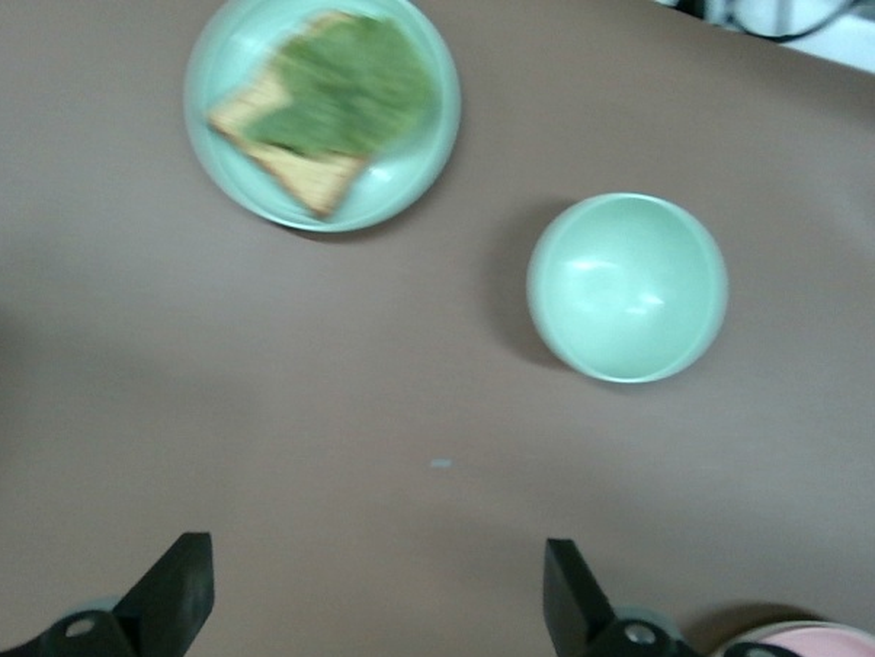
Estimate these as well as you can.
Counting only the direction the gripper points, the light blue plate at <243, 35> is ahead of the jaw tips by 302 millimetres.
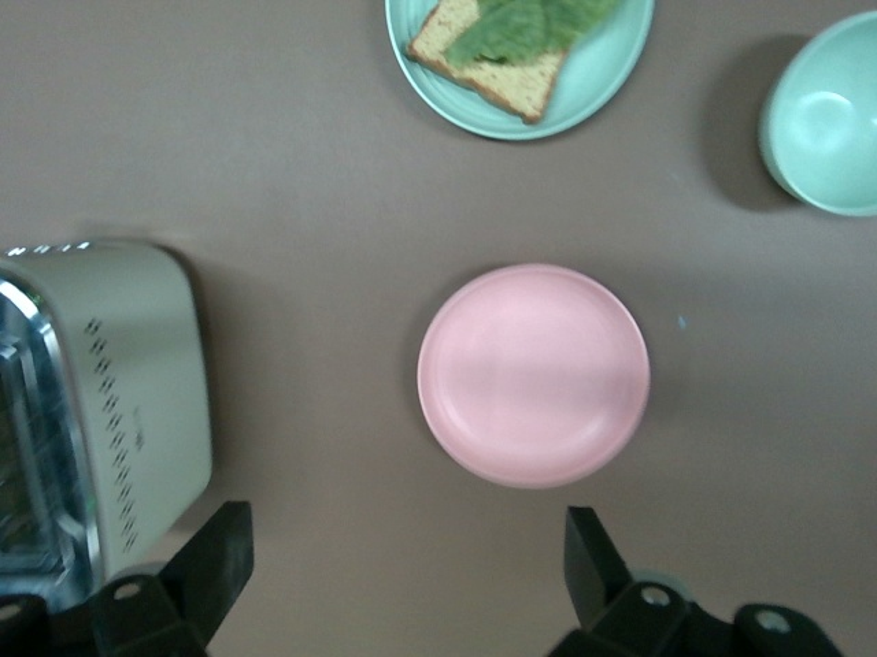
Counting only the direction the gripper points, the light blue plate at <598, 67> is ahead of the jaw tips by 274 millimetres.
